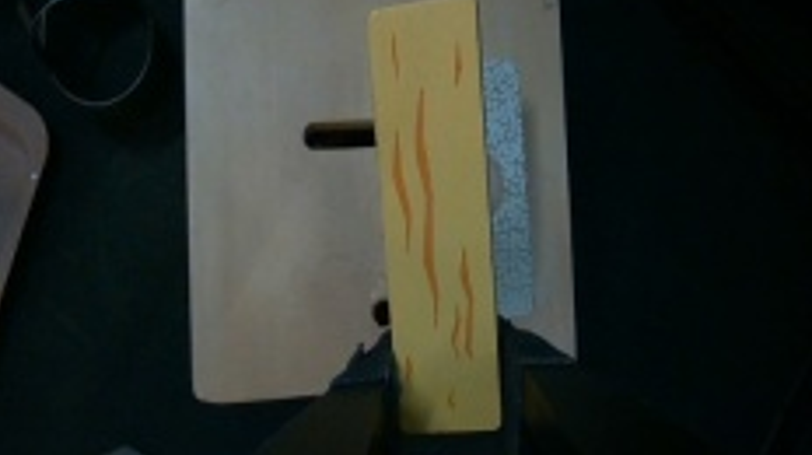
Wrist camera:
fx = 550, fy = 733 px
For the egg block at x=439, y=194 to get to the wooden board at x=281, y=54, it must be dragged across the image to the left.
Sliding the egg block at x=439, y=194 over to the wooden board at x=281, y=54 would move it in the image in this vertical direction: up.
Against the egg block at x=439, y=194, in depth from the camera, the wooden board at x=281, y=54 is farther.
